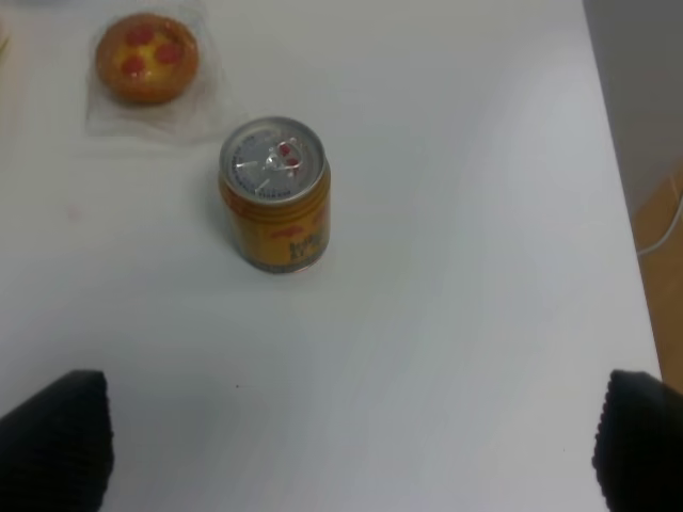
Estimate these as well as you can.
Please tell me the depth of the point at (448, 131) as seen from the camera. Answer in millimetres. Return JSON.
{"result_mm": 480}
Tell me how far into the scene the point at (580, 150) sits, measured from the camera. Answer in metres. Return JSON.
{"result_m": 0.476}
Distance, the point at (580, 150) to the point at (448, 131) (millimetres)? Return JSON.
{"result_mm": 96}
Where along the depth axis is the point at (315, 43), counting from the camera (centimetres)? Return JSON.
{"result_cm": 51.5}
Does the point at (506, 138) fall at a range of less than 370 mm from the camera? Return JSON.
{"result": false}
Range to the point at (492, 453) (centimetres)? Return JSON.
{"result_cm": 37.8}
